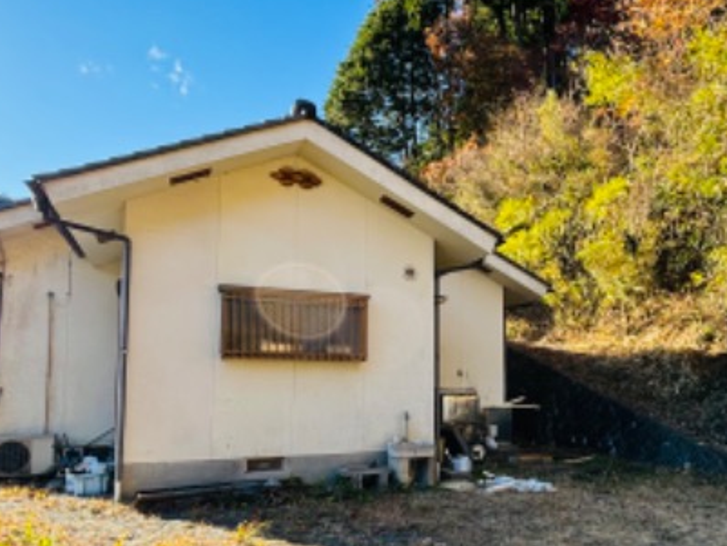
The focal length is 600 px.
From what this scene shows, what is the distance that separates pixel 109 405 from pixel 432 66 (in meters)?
15.8

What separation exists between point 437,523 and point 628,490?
2690 millimetres

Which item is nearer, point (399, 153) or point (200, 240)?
point (200, 240)

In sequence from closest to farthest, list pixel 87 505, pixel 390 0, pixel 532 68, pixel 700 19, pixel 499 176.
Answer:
1. pixel 87 505
2. pixel 700 19
3. pixel 499 176
4. pixel 532 68
5. pixel 390 0

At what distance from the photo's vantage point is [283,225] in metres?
6.70

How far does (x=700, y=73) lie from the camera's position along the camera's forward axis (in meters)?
9.23

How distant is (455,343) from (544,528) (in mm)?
5072

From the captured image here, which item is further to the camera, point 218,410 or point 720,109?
point 720,109

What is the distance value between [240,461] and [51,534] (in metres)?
1.82

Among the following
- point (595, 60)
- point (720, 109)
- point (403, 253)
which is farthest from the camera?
point (595, 60)

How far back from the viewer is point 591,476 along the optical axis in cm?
723

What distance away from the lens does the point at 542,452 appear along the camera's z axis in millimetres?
9279

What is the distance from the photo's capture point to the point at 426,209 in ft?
22.5

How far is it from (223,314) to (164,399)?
3.27 ft

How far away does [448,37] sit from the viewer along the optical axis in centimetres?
1947

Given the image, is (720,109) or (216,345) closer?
(216,345)

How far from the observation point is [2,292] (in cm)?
865

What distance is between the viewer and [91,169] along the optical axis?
5743 millimetres

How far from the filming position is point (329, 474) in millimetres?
6344

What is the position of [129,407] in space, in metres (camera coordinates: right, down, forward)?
(-2.15, 1.30, 5.86)

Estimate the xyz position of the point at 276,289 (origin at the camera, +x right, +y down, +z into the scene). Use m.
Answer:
(-0.86, 0.21, 6.47)

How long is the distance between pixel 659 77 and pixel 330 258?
7447 mm

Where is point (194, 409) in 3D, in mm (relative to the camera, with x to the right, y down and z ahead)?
(-1618, 1374, 6071)
